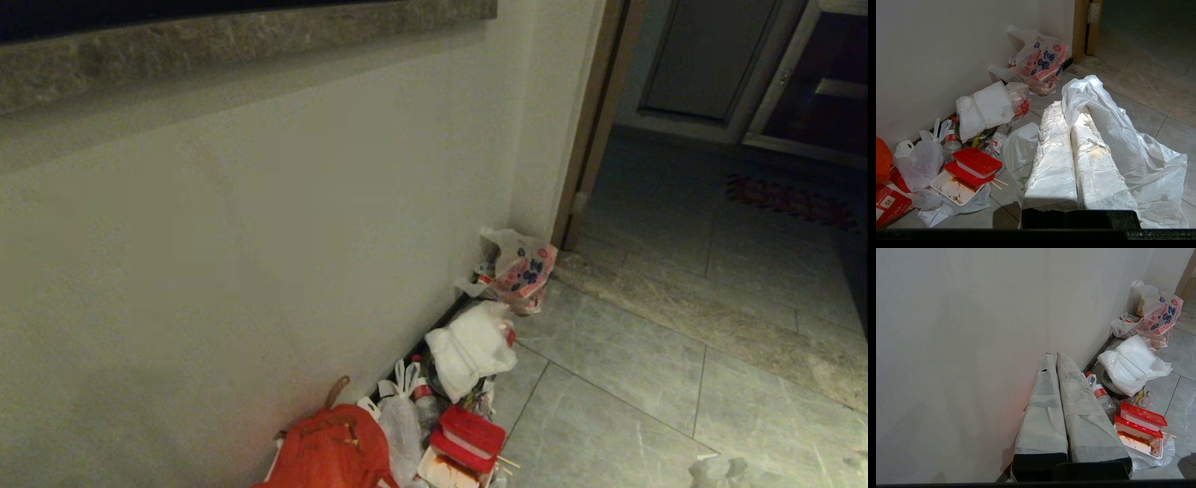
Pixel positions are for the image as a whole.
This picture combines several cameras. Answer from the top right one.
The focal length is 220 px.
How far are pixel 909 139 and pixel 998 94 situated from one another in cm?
39.7

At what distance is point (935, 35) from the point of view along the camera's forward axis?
781 millimetres

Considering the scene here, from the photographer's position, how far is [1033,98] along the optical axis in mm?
1099

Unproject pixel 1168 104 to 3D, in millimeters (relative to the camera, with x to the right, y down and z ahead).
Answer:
(654, -74, 1016)

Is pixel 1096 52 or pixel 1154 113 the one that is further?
pixel 1096 52

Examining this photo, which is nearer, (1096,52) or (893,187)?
(893,187)

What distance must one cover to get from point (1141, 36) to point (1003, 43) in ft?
3.322

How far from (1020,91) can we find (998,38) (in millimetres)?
261

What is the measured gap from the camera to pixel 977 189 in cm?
78.2

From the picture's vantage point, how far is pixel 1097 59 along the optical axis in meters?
1.296

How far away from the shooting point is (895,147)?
86.4 centimetres

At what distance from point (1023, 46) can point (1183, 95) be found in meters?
0.857

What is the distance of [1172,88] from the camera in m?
1.096

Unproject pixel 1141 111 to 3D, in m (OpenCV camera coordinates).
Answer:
(0.502, -0.042, 0.998)

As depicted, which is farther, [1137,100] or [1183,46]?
[1183,46]

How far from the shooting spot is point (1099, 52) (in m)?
1.352

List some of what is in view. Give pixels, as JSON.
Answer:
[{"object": "trash bag", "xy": [1134, 156]}]

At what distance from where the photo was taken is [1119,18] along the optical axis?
166.6cm
